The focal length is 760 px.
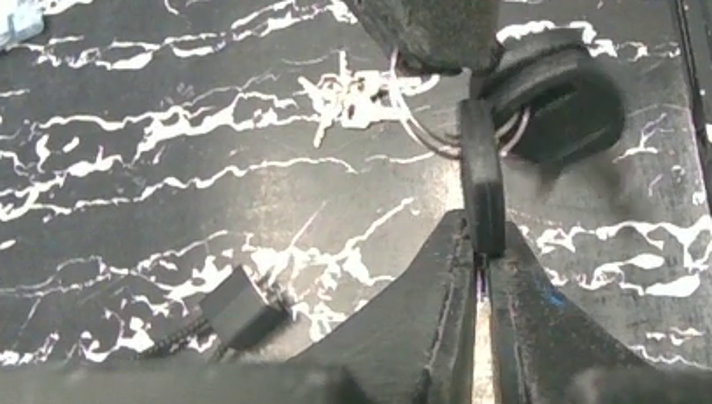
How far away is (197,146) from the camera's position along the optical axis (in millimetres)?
480

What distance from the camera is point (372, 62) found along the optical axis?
457mm

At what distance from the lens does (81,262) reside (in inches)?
18.97

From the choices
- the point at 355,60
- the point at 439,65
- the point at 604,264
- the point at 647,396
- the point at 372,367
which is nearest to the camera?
the point at 647,396

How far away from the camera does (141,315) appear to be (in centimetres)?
45.8

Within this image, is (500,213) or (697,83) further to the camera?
(697,83)

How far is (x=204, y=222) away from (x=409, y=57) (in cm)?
36.5

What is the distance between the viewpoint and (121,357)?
45.4 cm

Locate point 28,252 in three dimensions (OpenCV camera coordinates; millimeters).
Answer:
(-192, 28, 497)

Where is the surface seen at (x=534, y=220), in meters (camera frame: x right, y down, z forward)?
(0.095, 0.010, 0.395)

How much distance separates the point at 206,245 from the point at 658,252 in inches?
9.93

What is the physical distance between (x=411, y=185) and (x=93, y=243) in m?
0.195

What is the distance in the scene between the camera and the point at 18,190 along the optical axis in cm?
51.4

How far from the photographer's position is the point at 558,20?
0.424 metres

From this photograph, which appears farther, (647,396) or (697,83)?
(697,83)

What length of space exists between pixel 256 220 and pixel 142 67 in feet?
0.457

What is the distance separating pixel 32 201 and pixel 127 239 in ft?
0.246

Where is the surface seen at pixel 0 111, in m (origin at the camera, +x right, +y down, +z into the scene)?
(-0.228, -0.061, 0.539)

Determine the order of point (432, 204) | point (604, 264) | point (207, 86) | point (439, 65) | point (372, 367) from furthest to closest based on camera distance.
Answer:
point (207, 86)
point (432, 204)
point (604, 264)
point (439, 65)
point (372, 367)

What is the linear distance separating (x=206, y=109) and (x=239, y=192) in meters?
0.062

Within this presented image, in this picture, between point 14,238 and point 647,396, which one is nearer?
point 647,396

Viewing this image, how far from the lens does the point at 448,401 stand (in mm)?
73

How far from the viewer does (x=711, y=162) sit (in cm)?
37.3
